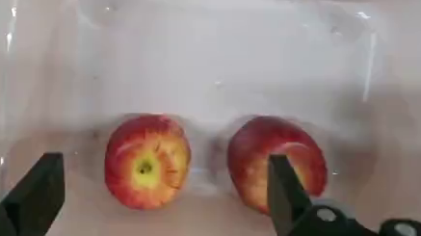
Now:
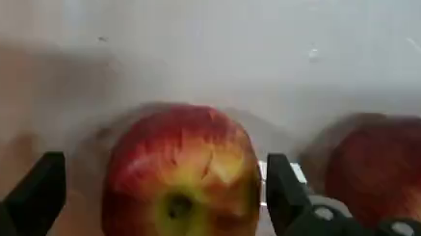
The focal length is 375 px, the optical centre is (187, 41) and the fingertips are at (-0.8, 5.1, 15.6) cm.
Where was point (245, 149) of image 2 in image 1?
[178, 136]
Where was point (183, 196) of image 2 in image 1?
[147, 162]
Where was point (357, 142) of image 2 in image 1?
[241, 131]
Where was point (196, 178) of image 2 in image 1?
[153, 152]
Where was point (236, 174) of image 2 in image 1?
[173, 149]
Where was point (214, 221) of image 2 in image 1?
[163, 173]
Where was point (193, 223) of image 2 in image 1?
[153, 175]
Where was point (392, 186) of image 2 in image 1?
[249, 153]
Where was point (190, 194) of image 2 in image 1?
[150, 160]
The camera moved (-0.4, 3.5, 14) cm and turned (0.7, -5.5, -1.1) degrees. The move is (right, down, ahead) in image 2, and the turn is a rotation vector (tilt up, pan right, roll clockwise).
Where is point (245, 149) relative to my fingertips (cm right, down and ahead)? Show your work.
Match in image 1: (178, 136)
Lens distortion: small
Without the rotation = (178, 136) rotated by (-0.7, 5.5, 1.1) degrees = (212, 141)
Shift in x = 212 - 245 = -33 px
Pixels from centre = 212 - 187 = 25 px
Depth = (focal length × move right - pixels from centre × move ahead) / shift = (375 × (-0.4) - 25 × 14) / (-33) = (-150 - 350) / (-33) = -500 / (-33) = 15.2 cm
Right of the camera = (x - centre x) × depth / focal length = (245 - 187) × 15.2 / 375 = 2.4 cm
Down from the camera = (y - centre y) × depth / focal length = (149 - 41) × 15.2 / 375 = 4.4 cm
Offset = (right, down, depth) - fingertips = (2.4, 4.4, 15.2) - (-0.8, 5.1, 15.6) = (3.2, -0.7, -0.4) cm
If I closed now, would that point be between the fingertips? maybe
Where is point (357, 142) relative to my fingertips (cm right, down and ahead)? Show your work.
Match in image 1: (241, 131)
Lens distortion: small
Without the rotation = (241, 131) rotated by (-0.7, 5.5, 1.1) degrees = (277, 139)
Shift in x = 277 - 357 = -80 px
Pixels from centre = 277 - 187 = 90 px
Depth = (focal length × move right - pixels from centre × move ahead) / shift = (375 × (-0.4) - 90 × 14) / (-80) = (-150 - 1260) / (-80) = -1410 / (-80) = 17.6 cm
Right of the camera = (x - centre x) × depth / focal length = (357 - 187) × 17.6 / 375 = 8.0 cm
Down from the camera = (y - centre y) × depth / focal length = (142 - 41) × 17.6 / 375 = 4.7 cm
Offset = (right, down, depth) - fingertips = (8.0, 4.7, 17.6) - (-0.8, 5.1, 15.6) = (8.8, -0.4, 2.0) cm
If I closed now, would that point be between the fingertips? no
